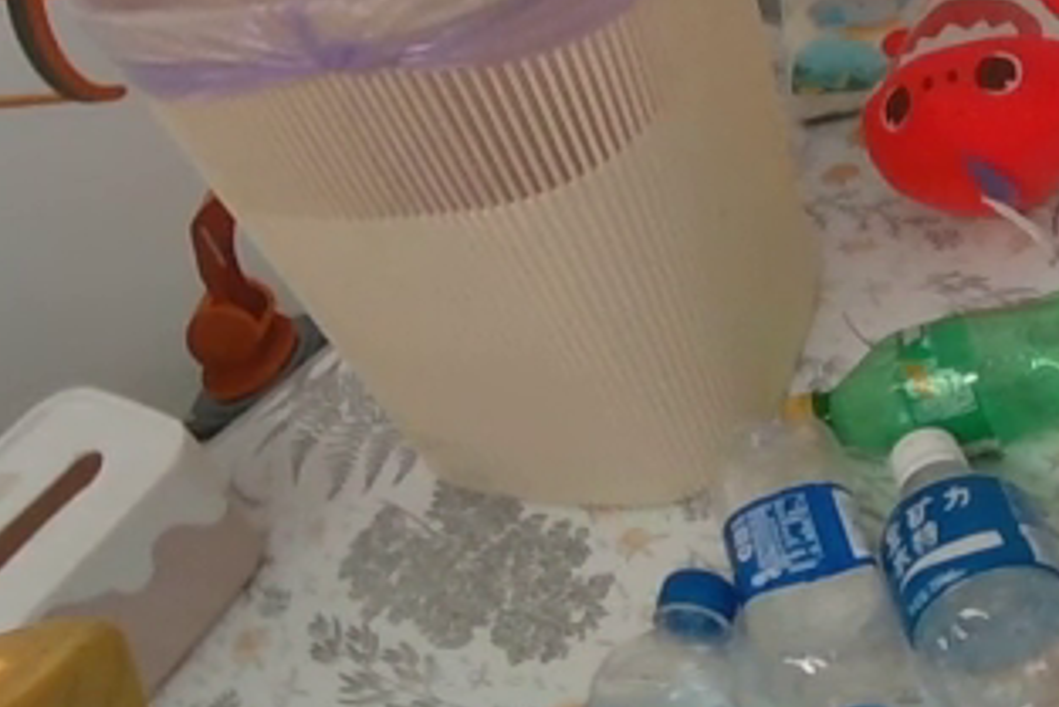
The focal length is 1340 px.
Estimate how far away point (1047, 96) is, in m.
0.66
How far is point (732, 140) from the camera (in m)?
0.57
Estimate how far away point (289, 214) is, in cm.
52.8
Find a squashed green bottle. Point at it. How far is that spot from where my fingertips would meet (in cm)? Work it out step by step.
Where the fingertips would meet: at (708, 685), depth ≈ 9.4 cm
Squashed green bottle: at (1003, 373), depth ≈ 56.6 cm
Forward = object depth − fingertip depth = 56.6 − 9.4 = 47.2 cm
Right of the fingertips ≈ 12.8 cm
Down from the fingertips ≈ 4.0 cm
Distance = √(forward² + right² + down²) = √(47.2² + 12.8² + 4.0²) = 49.1 cm
